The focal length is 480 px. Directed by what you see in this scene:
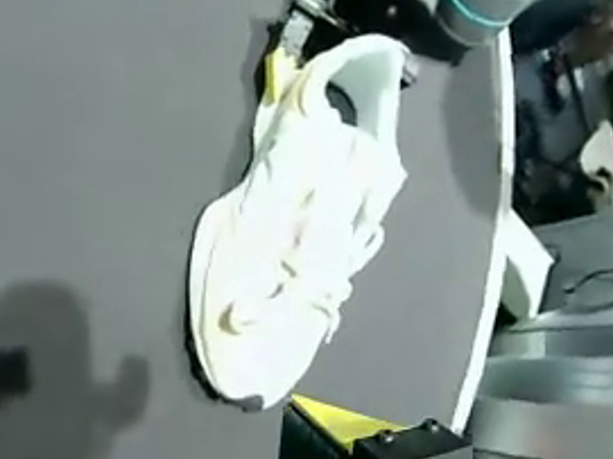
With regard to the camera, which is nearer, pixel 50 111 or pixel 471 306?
pixel 50 111

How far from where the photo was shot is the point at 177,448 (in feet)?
1.067

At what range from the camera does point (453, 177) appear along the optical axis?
1.874 ft

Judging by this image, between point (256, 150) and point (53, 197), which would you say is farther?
point (256, 150)

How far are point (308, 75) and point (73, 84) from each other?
7.08 inches

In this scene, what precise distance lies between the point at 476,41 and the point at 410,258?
0.298 meters

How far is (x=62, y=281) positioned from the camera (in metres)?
0.294

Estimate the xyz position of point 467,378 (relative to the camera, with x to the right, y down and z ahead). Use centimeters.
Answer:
(20.6, 17.1, 54.0)

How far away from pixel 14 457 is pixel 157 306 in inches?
5.98

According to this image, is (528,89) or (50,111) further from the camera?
(528,89)

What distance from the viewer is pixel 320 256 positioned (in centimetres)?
31.4

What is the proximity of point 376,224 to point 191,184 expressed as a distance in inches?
5.73

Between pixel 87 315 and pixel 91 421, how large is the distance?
77mm

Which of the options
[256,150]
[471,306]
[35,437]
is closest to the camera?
[35,437]

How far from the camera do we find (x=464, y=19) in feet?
1.711

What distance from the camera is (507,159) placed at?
2.227ft

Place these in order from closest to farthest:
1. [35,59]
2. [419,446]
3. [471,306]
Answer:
[419,446] < [35,59] < [471,306]

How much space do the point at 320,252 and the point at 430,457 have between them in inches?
9.20

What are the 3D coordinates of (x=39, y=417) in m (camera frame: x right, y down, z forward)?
(-0.171, 0.131, 0.270)

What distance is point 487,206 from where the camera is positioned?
24.04 inches

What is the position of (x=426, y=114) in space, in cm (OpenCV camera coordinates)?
(15.3, -13.4, 56.1)

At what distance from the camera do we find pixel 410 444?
87 millimetres

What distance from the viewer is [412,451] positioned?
3.33 inches
